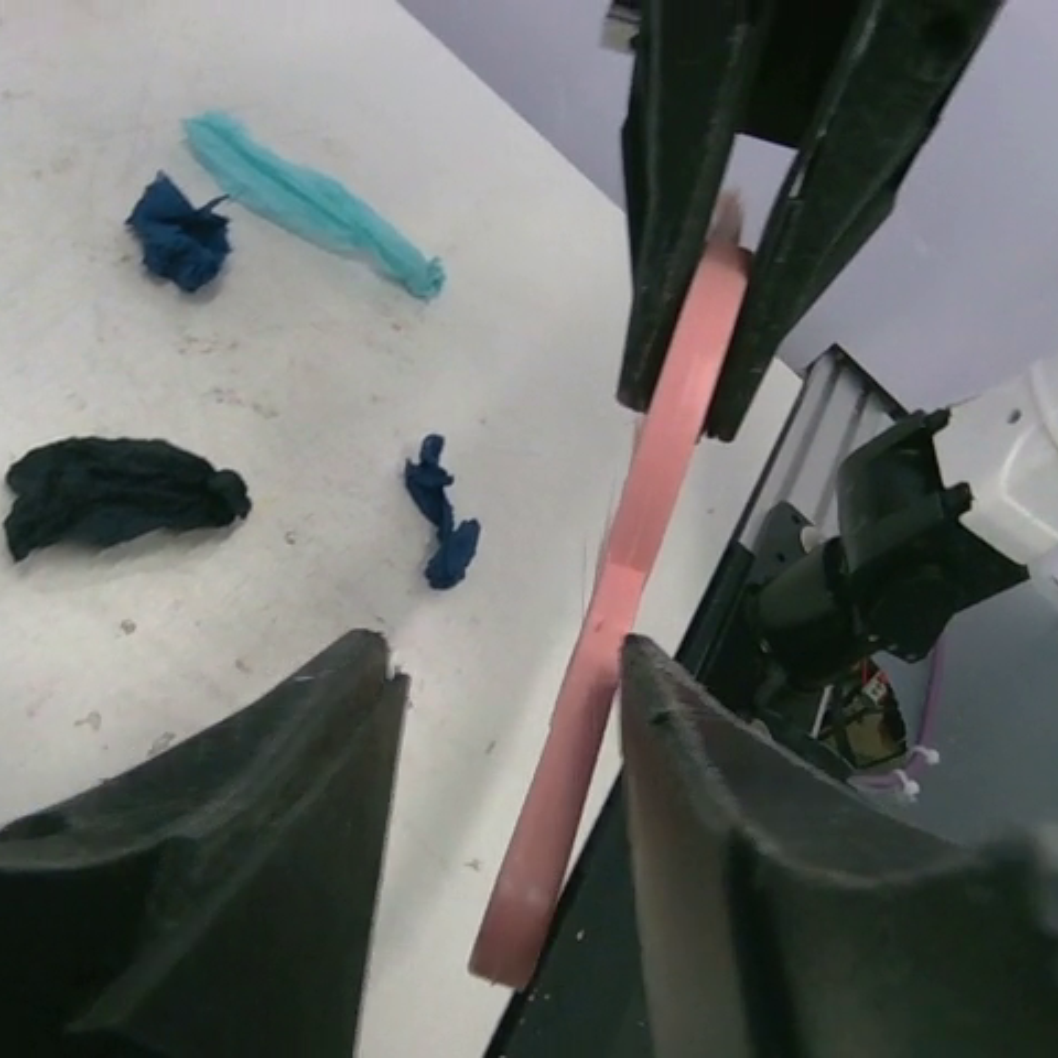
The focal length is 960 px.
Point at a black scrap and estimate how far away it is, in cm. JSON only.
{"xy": [109, 490], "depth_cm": 35.1}
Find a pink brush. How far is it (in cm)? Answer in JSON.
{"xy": [516, 920], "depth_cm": 13.1}
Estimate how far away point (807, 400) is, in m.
0.69
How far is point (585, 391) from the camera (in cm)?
55.2
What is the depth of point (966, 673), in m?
0.62
